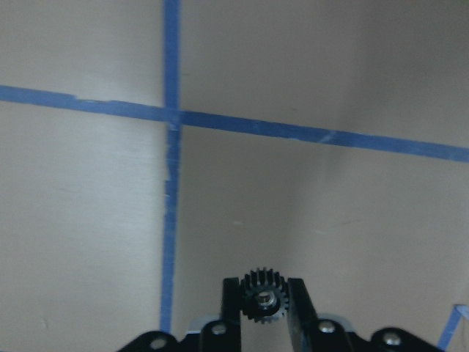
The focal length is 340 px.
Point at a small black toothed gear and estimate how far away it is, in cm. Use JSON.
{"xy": [264, 290], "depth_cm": 14.3}
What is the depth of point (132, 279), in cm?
27.4
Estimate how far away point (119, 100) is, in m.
0.223
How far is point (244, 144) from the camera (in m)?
0.233
